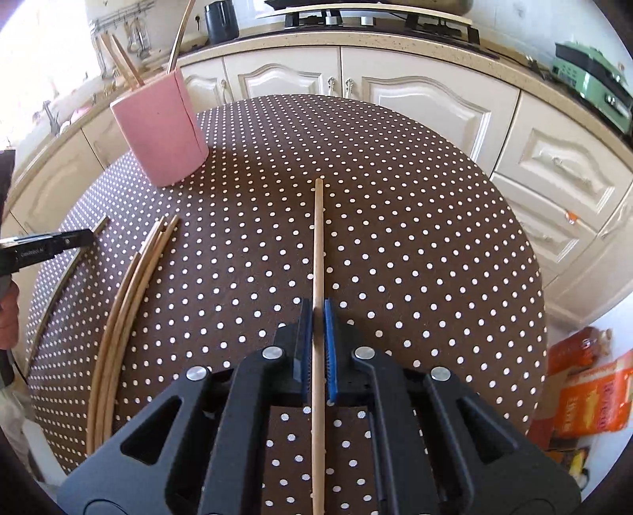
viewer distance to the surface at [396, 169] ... 200 millimeters
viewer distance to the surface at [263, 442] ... 42 millimeters
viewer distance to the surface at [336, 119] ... 266 millimeters
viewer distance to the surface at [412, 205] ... 173 millimeters
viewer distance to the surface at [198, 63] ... 609 millimeters
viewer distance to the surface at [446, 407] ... 47 millimeters
